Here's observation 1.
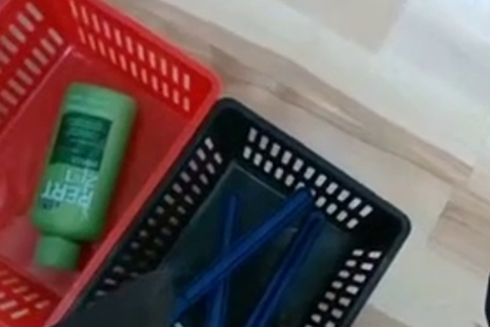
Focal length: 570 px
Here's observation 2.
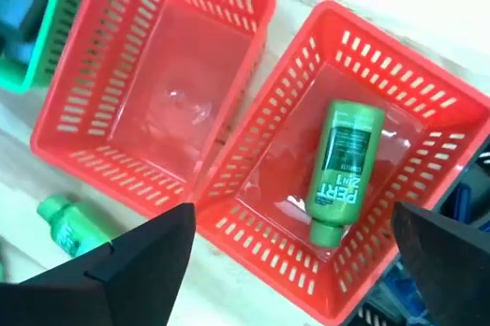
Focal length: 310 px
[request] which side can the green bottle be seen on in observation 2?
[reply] Right
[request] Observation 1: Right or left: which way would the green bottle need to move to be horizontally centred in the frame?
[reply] Right
